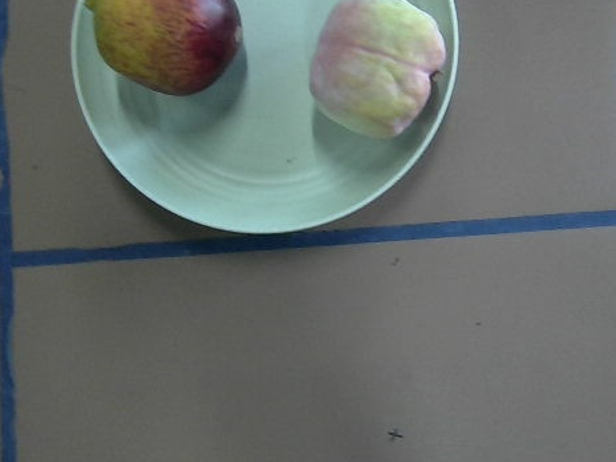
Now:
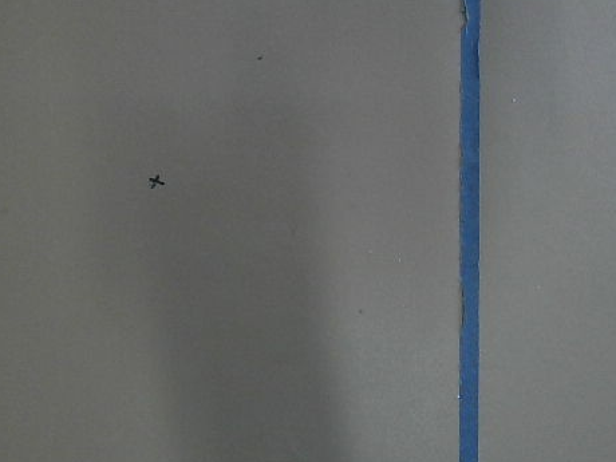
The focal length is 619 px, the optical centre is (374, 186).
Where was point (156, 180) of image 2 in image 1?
[394, 433]
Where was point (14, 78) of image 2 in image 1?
[271, 352]
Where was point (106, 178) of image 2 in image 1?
[351, 434]
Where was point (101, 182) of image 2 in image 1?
[347, 438]
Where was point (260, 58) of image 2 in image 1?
[479, 323]
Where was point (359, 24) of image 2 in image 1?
[559, 291]
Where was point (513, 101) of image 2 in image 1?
out of view
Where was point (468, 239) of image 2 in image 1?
out of view
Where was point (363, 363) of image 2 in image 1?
out of view
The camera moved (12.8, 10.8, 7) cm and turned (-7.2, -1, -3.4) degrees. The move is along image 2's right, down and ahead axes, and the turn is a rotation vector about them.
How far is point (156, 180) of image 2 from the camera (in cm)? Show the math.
In image 1: (394, 433)
Lens distortion: small
With the camera's turn undone = (394, 433) rotated by (7.2, 1, 3.4) degrees = (392, 348)
Shift in x = 392 - 156 = 236 px
Pixels from centre = 392 - 374 = 18 px
Depth = (focal length * move right - pixels from centre * move ahead) / shift = (619 * 12.8 - 18 * 7) / 236 = (7923.2 - 126) / 236 = 7797.2 / 236 = 33.0 cm
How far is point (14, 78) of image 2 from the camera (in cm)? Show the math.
In image 1: (271, 352)
Lens distortion: small
With the camera's turn undone = (271, 352) rotated by (7.2, 1, 3.4) degrees = (277, 265)
Shift in x = 277 - 14 = 263 px
Pixels from centre = 277 - 374 = -97 px
Depth = (focal length * move right - pixels from centre * move ahead) / shift = (619 * 12.8 - (-97) * 7) / 263 = (7923.2 - (-679)) / 263 = 8602.2 / 263 = 32.7 cm
